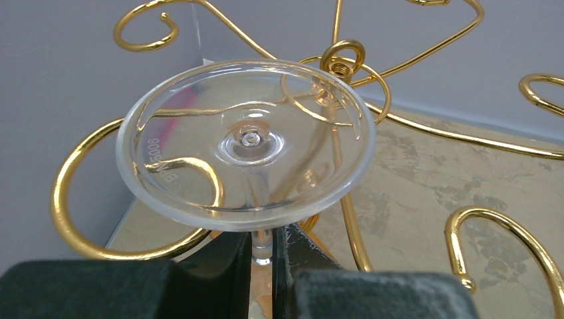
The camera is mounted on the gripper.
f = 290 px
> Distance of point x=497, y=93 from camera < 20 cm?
No.
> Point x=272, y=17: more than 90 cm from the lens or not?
No.
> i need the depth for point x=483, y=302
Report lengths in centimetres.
39.8
